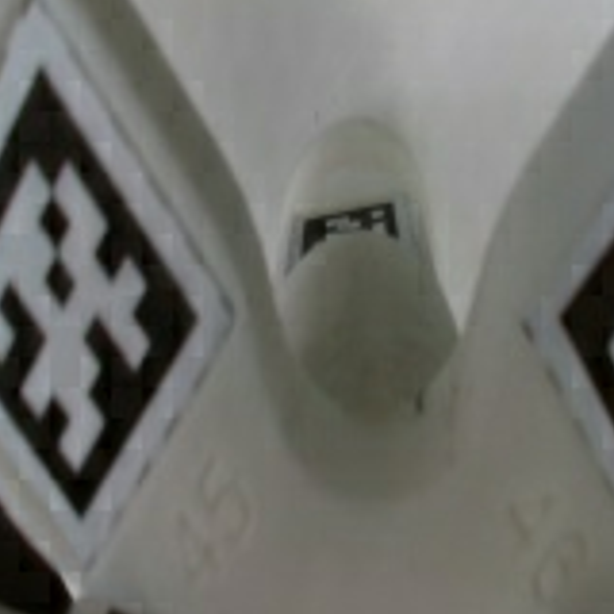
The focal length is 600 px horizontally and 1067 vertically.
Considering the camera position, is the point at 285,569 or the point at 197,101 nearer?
the point at 285,569

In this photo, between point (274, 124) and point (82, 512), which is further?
point (274, 124)

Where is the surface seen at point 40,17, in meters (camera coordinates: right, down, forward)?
(-0.023, -0.014, 0.053)

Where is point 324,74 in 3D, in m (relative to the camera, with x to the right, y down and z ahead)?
(0.005, -0.035, 0.162)

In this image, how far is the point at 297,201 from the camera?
15.2 centimetres

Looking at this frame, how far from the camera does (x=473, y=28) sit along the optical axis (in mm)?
157

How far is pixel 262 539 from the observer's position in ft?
0.212

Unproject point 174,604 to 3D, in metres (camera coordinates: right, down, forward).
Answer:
(-0.014, 0.018, 0.067)

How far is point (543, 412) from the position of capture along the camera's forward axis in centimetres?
6.0

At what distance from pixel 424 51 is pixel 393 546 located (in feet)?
0.362

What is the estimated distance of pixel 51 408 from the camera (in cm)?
6.1

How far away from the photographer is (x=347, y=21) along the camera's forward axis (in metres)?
0.159

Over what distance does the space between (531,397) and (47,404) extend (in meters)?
0.048

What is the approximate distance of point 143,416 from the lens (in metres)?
0.061

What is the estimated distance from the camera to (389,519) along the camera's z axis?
0.064 metres

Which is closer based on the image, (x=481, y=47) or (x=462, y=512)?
(x=462, y=512)

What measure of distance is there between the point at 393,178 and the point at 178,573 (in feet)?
0.300

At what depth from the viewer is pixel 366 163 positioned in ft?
0.473

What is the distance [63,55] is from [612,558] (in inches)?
2.39

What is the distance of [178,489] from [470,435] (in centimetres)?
3.0
